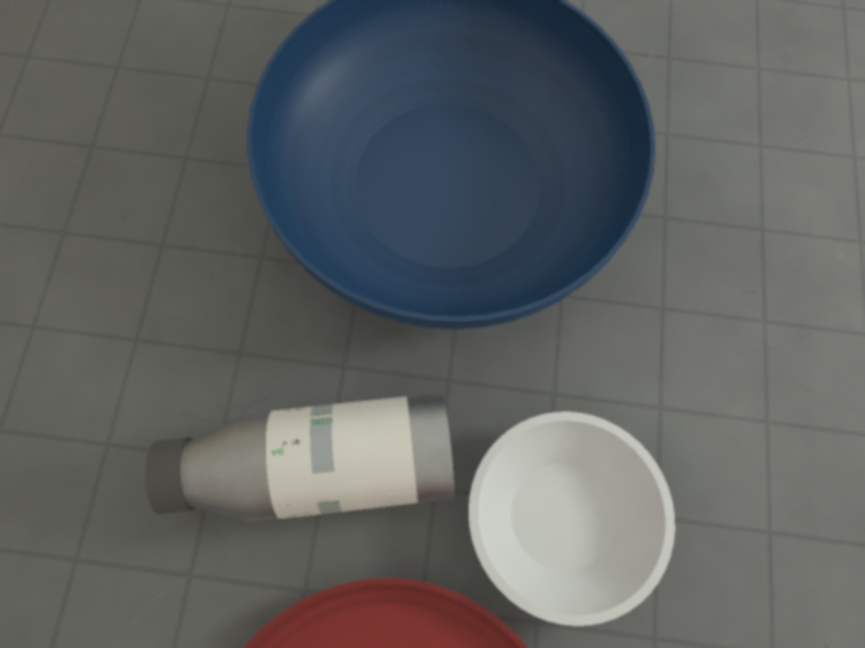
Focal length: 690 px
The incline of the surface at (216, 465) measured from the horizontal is 21 deg.
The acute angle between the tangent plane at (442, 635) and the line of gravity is 90 deg.
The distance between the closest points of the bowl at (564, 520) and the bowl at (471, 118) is 4.2 cm.
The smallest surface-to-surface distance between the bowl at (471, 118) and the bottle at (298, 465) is 2.7 cm.
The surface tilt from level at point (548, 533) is 0 deg.
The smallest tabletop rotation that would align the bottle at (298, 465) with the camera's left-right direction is 7 deg.
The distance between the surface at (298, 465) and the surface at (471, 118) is 20.1 cm.
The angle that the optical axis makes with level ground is 72 deg.
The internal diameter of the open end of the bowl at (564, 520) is 7.7 cm.
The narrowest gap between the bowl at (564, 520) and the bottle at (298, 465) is 0.7 cm.
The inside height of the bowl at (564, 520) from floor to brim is 1.8 cm.
